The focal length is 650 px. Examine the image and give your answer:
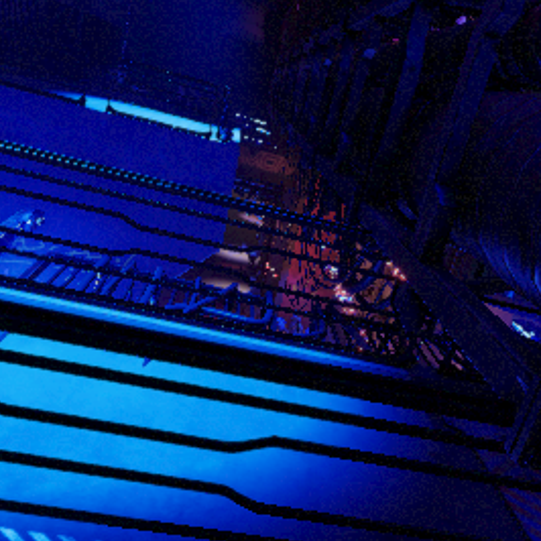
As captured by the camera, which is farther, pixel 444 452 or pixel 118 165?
pixel 118 165

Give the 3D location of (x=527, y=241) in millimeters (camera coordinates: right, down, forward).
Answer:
(1469, -147, 3694)

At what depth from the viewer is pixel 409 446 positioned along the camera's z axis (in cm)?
525

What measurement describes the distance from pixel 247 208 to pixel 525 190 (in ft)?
9.49

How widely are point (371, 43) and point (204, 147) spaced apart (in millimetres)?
8893

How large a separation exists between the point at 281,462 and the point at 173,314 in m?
2.34

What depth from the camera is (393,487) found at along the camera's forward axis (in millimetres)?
4554

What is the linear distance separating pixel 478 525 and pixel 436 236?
6.80 feet

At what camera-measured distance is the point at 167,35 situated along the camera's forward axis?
4483 cm

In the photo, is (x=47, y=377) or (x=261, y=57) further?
(x=261, y=57)

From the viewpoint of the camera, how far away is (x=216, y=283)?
53.4 m

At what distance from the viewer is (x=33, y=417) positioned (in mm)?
2705

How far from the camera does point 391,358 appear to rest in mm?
6634

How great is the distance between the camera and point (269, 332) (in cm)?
653

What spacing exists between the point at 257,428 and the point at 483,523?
6.07 ft

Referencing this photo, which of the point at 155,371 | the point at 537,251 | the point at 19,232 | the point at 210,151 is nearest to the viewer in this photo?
the point at 537,251

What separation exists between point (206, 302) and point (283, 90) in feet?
73.3

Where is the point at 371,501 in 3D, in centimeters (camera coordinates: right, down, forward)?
(71, 162, 430)

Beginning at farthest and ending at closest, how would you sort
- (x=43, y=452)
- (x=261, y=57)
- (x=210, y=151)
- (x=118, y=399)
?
(x=261, y=57)
(x=210, y=151)
(x=118, y=399)
(x=43, y=452)

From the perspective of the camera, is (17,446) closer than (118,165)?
Yes

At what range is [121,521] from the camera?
112 inches

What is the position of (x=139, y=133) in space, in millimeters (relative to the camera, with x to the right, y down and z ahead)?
(-3165, -3181, 17401)

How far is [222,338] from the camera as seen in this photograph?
6.34m
